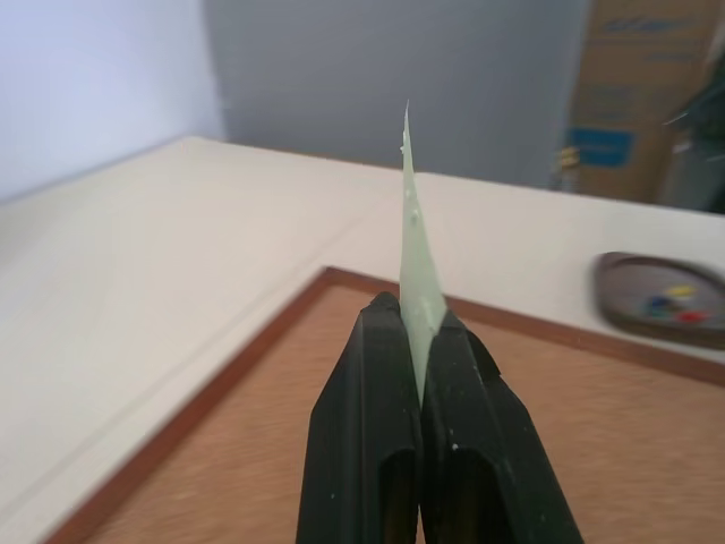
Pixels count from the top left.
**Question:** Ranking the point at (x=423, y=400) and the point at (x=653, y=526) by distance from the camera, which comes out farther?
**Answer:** point at (x=653, y=526)

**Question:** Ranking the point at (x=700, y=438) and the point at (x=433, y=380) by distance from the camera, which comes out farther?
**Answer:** point at (x=700, y=438)

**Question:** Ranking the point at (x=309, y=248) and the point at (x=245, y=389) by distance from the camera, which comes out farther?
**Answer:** point at (x=309, y=248)

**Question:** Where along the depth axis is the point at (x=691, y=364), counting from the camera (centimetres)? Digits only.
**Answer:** 24.9

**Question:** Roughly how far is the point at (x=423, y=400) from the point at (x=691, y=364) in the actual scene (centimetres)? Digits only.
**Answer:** 25.9

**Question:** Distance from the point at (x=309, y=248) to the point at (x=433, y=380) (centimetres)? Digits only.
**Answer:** 34.4

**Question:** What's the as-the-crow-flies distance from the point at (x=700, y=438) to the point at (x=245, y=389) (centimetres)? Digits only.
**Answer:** 23.1

